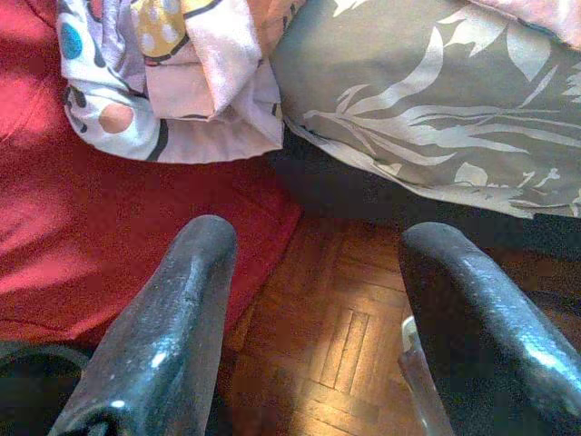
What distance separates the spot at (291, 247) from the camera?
It's about 68.2 centimeters away.
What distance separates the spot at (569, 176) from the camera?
It's about 32.7 centimeters away.
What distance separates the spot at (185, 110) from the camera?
It's about 31.3 centimeters away.
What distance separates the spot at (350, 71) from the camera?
It's about 29.8 centimeters away.
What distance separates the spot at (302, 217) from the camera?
It's about 69.5 centimeters away.
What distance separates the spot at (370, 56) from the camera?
It's about 28.3 centimeters away.
